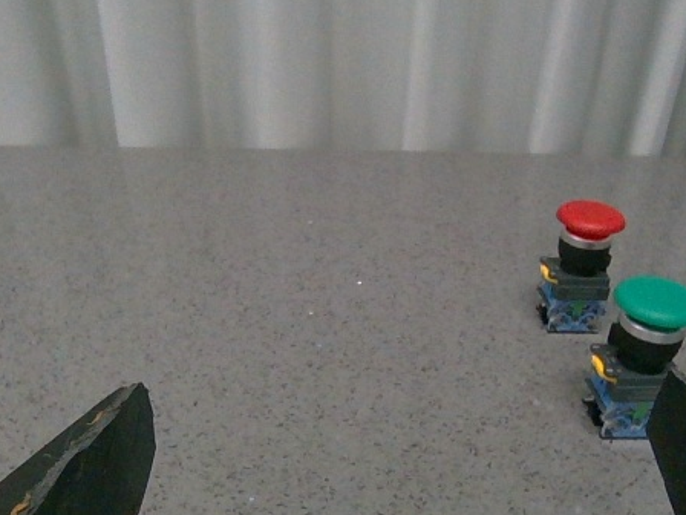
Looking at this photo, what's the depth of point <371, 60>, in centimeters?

66.4 cm.

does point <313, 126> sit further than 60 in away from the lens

Nope

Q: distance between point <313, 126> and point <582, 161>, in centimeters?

I'd say 30.2 cm.

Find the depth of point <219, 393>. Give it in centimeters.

The depth is 32.7 cm.

